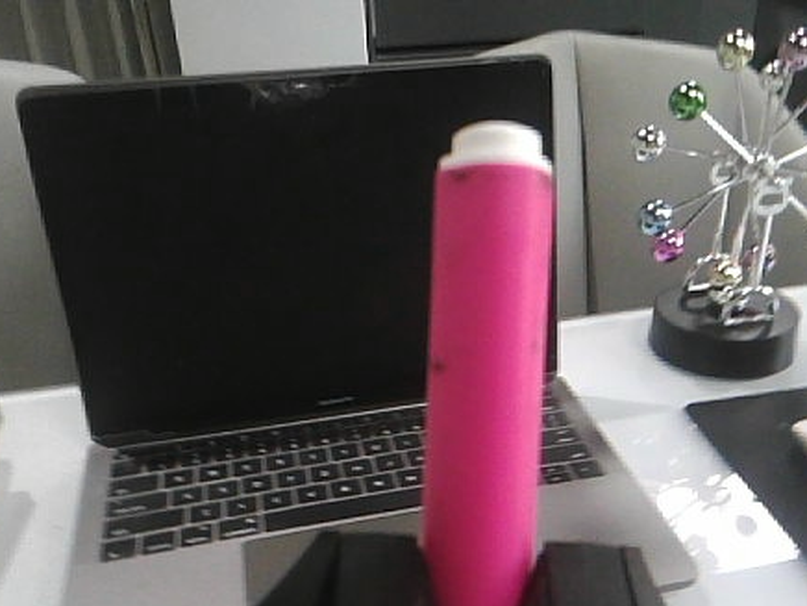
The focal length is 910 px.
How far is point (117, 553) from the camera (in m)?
0.467
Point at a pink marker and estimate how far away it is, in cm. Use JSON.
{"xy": [491, 227], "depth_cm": 10.3}
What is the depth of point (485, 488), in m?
0.107
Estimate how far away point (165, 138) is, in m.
0.505
